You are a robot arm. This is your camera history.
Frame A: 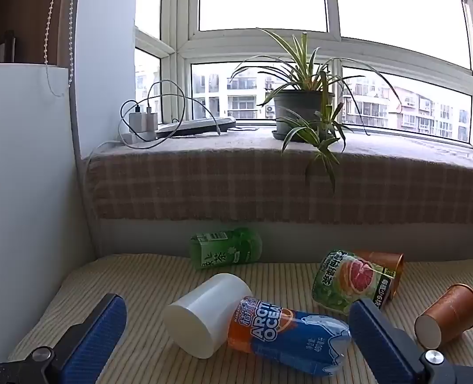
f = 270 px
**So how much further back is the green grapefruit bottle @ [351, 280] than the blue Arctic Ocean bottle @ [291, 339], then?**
2.6 in

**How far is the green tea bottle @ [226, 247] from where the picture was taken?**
17.2 in

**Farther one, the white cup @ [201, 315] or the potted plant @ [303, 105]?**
The potted plant

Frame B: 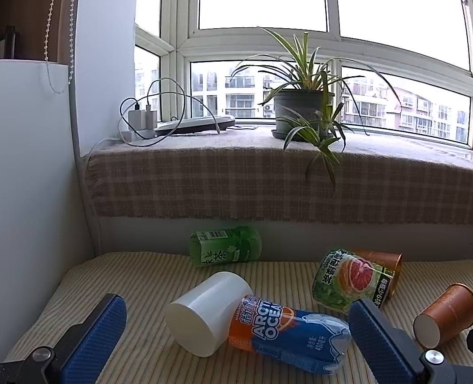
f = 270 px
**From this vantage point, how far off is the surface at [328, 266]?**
12.5 in

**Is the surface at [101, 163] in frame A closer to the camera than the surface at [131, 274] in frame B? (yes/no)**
No

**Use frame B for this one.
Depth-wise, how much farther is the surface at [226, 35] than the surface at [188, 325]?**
31.4 in

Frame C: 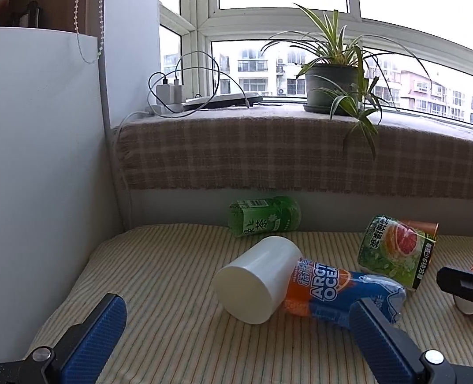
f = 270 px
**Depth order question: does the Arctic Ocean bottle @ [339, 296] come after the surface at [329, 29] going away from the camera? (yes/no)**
No

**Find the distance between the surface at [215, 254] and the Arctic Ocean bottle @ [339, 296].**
8.4 in

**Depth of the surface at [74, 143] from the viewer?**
15.9 in

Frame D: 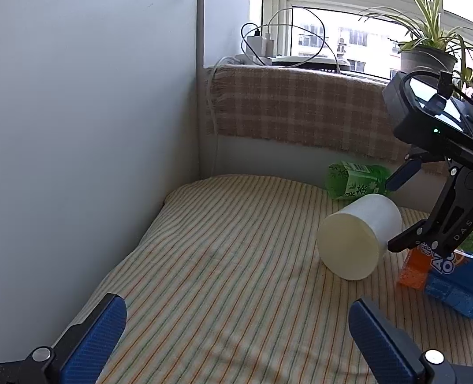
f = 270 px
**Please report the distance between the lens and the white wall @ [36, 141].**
7.7 in

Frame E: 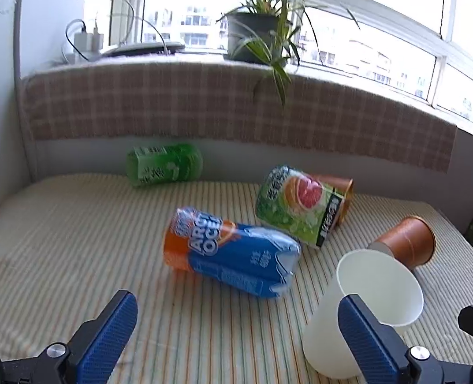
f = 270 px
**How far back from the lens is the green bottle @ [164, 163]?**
16.0 in

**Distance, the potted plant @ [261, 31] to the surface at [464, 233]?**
33.8 in

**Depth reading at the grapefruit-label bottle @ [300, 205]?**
12.0 in

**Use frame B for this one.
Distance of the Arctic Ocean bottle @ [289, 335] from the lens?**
9.2 in

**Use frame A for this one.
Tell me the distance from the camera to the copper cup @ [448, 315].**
8.9 in

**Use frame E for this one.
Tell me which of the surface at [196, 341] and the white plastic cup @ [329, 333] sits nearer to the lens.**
The white plastic cup @ [329, 333]

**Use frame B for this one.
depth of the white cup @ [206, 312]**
10.0 in

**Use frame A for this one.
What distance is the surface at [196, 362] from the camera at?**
10.2 in

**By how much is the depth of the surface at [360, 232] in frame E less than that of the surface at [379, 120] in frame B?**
30.4 in

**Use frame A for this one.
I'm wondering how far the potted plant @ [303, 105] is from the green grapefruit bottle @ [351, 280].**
15.1 in

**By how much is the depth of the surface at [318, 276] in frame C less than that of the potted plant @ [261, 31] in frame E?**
8.7 in

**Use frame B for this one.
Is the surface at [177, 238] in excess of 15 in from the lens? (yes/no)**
Yes

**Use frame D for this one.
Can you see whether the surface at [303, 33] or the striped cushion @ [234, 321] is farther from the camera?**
The surface at [303, 33]

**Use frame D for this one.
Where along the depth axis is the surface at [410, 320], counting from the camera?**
8.0 in

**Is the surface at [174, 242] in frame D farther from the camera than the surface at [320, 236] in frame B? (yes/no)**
No

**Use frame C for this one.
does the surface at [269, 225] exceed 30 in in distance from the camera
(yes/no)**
No

